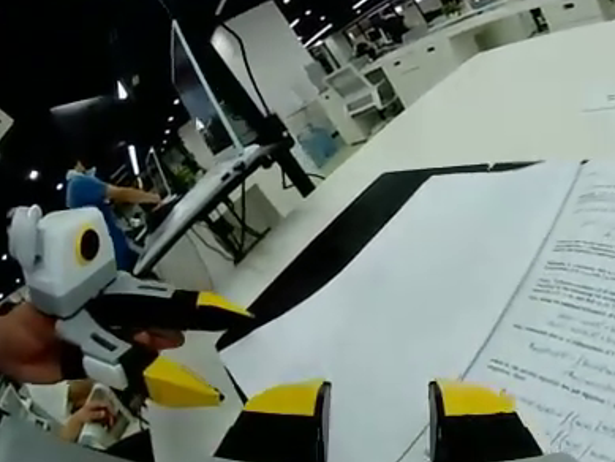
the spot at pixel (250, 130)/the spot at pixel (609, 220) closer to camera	The spot at pixel (609, 220).
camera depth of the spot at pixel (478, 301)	17.7 cm.
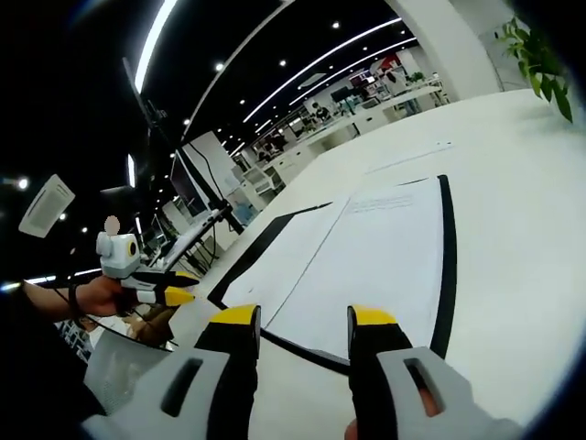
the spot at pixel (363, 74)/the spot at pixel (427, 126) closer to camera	The spot at pixel (427, 126).
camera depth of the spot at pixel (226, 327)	7.7 cm.
